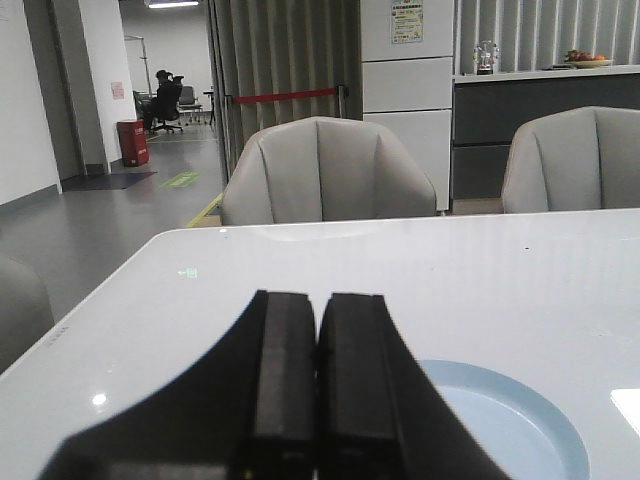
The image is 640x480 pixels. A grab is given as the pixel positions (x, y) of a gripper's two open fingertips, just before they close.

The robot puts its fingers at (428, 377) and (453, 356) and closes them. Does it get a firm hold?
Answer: No

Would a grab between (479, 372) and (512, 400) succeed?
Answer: No

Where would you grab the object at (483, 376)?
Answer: [[490, 405], [494, 366]]

